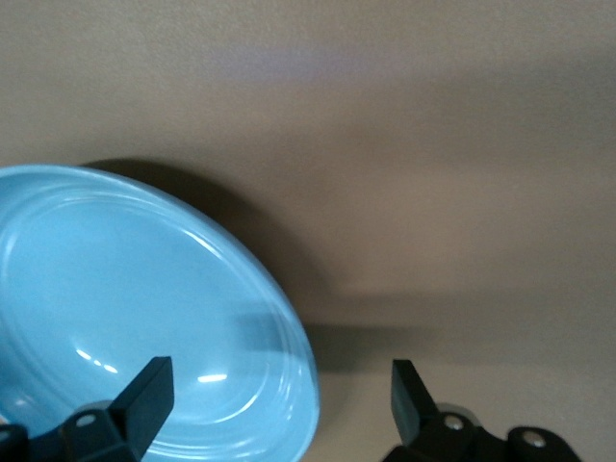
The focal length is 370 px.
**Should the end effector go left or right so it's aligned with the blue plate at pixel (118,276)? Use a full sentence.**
To reach the blue plate at pixel (118,276), the hand has to go left.

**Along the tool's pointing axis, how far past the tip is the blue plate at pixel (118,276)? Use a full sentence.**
Ignoring sideways offset, the blue plate at pixel (118,276) is ahead of the fingertips along the gripper's axis by 0.9 inches.

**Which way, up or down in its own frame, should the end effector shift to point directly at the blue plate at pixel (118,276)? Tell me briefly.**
The gripper should go up.

